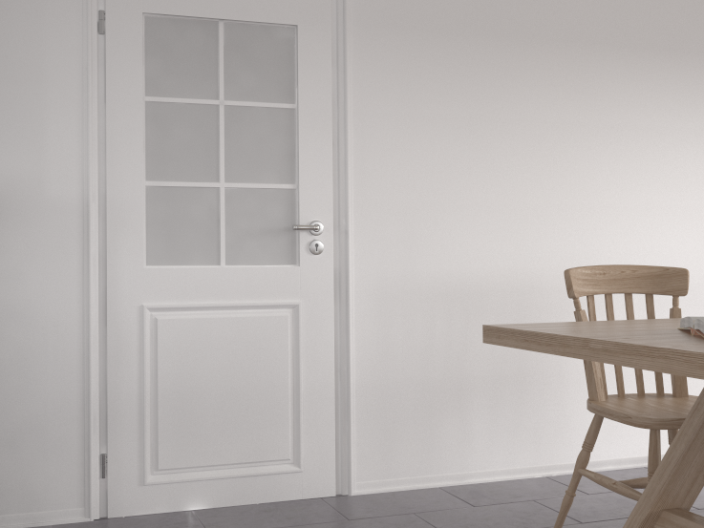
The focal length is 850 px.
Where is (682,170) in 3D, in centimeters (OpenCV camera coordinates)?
(151, -43, 397)

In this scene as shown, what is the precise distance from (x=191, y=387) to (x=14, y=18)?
1.47 meters

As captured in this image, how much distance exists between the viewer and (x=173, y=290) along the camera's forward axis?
3.12m

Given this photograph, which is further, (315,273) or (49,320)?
(315,273)

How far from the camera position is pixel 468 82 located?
3.57 metres

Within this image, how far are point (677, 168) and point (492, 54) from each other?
105cm

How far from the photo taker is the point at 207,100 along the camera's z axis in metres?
3.18

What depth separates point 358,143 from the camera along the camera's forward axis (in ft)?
11.1

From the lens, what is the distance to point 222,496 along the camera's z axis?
319cm

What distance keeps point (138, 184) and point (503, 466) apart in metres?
1.90

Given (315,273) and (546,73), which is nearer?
(315,273)

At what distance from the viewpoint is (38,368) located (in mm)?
2941

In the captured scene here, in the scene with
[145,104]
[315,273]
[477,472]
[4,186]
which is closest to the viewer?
[4,186]

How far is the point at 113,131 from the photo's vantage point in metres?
3.04

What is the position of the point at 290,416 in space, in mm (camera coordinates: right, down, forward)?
(-238, 593, 3293)

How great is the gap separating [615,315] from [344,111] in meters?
1.53

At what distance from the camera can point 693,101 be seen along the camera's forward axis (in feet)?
13.1

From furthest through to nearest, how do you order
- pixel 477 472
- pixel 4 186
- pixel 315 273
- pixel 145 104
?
pixel 477 472 > pixel 315 273 > pixel 145 104 > pixel 4 186

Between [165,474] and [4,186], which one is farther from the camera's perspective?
[165,474]

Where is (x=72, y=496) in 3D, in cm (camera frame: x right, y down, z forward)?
(-100, 83, 298)

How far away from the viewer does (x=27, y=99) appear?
9.61 ft

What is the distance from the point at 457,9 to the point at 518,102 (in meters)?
0.47

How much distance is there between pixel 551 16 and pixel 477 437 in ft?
6.02
